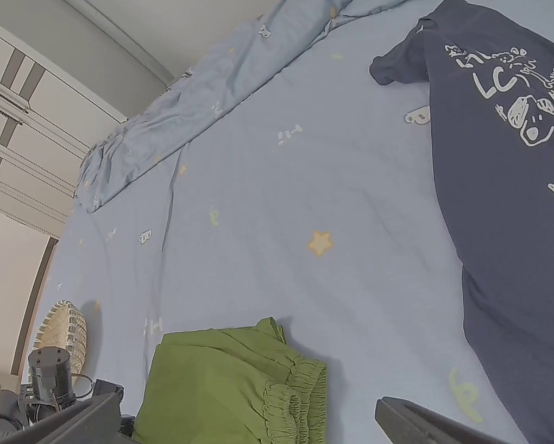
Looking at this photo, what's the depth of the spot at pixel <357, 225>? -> 0.35 m.
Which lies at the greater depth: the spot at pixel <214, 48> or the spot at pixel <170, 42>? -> The spot at pixel <170, 42>.
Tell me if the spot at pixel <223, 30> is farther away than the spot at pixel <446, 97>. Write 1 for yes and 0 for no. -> 1
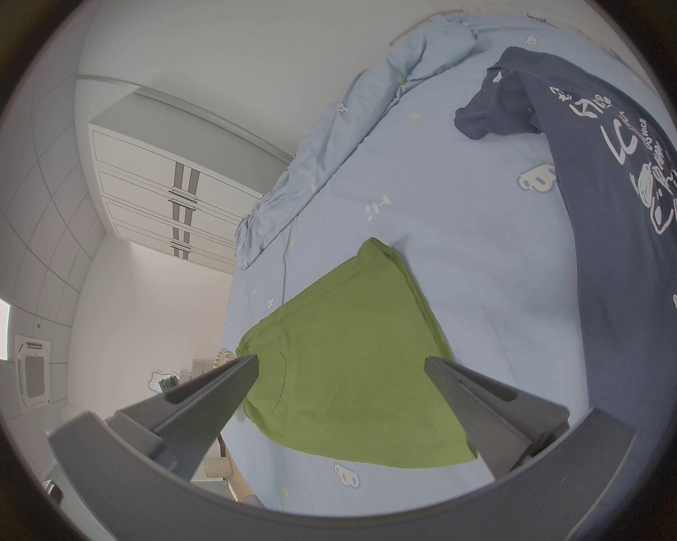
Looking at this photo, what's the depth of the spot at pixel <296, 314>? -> 0.36 m.
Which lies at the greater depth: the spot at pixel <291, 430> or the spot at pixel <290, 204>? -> The spot at pixel <290, 204>.
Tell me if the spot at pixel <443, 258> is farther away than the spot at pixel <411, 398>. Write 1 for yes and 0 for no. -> 1
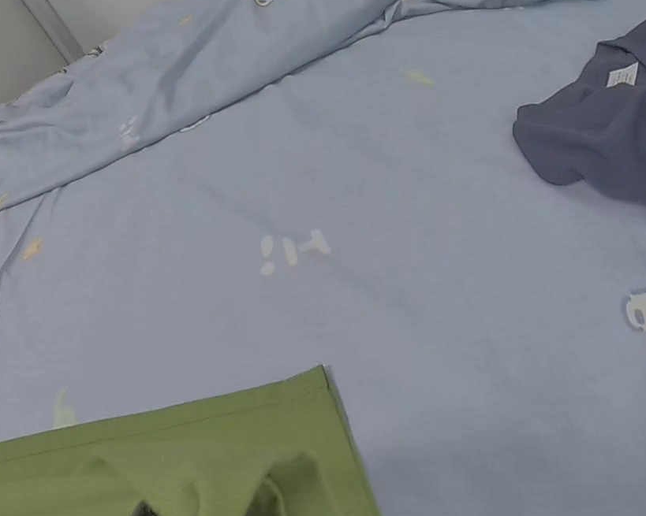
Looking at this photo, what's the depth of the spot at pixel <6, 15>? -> 0.95 m.
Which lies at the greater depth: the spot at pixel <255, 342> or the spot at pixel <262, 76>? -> The spot at pixel <262, 76>.
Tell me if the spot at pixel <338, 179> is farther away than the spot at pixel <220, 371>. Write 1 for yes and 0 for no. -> 1
